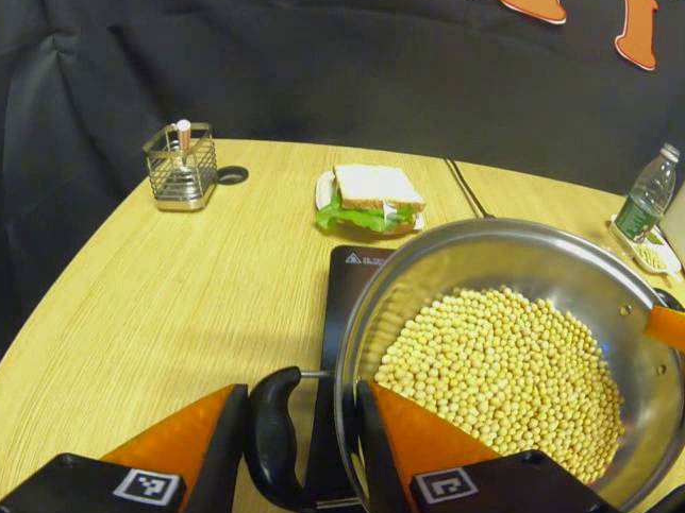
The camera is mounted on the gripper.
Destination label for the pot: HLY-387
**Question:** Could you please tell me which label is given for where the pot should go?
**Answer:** The pot should go to the place labelled HLY-387.

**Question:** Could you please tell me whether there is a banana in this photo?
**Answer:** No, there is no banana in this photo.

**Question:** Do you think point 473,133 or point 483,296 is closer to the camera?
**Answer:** point 483,296

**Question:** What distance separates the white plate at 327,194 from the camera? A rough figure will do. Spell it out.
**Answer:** forty-eight centimetres

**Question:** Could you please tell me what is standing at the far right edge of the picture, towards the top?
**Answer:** It is a clear plastic bottle with a green label.

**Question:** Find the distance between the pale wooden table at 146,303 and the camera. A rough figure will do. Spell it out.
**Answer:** thirty-two centimetres

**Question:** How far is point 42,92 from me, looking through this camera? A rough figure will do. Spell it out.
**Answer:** thirty-six centimetres

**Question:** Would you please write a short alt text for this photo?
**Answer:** A robot gripper at the handle of a metal pot of yellow beans, with a sandwich and a wire basket on the wooden table behind it.

